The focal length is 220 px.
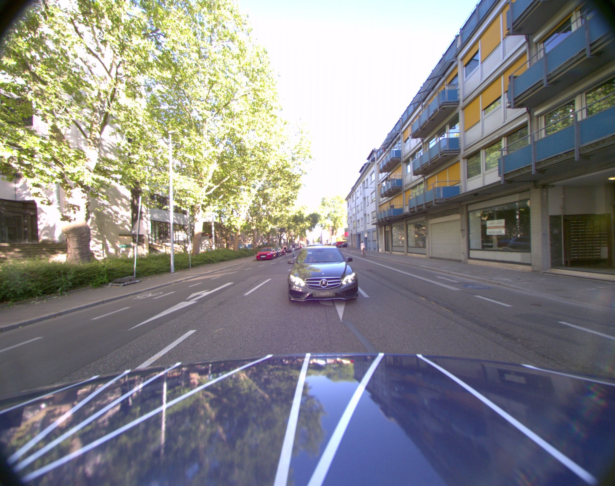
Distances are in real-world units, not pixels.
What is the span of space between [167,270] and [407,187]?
19965 mm

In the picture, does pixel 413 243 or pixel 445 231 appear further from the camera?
pixel 413 243

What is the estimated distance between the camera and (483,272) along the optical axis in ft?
32.8

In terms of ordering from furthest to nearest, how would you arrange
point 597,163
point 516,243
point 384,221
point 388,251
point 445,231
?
point 388,251 → point 384,221 → point 516,243 → point 445,231 → point 597,163

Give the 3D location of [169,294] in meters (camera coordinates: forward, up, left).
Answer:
(8.41, -1.91, 5.44)

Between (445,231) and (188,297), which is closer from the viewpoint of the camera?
(188,297)

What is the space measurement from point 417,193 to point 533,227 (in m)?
7.17

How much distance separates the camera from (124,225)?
19147 millimetres

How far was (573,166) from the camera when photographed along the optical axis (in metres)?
6.13

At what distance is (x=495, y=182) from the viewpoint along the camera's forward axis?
10.3 meters

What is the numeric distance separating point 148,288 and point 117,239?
1307 cm

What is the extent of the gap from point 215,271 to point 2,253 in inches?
423

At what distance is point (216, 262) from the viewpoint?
19512mm

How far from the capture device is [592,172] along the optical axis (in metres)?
6.58

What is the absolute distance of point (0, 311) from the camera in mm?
6032

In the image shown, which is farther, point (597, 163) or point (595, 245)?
point (595, 245)

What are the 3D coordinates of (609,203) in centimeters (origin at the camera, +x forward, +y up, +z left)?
(801, 153, -1118)

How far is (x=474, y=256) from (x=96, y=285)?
17939 mm

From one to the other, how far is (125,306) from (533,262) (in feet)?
48.6

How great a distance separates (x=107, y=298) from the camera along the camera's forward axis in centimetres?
775

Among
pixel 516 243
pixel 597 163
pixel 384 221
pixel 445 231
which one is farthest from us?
pixel 384 221

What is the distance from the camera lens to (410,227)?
20.1 m

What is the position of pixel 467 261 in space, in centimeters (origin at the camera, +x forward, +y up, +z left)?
(1216, -93, -894)
